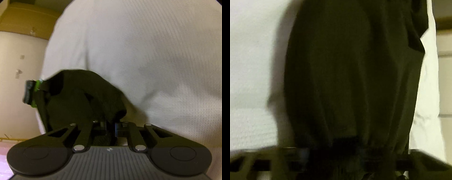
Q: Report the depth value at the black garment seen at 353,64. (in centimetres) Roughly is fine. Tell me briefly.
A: The range from the camera to the black garment seen at 353,64 is 15 cm.
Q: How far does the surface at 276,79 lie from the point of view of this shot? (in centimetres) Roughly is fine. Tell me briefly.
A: The surface at 276,79 sits 13 cm from the camera.
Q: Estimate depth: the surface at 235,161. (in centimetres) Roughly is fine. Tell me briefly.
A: In camera coordinates, the surface at 235,161 has a depth of 8 cm.
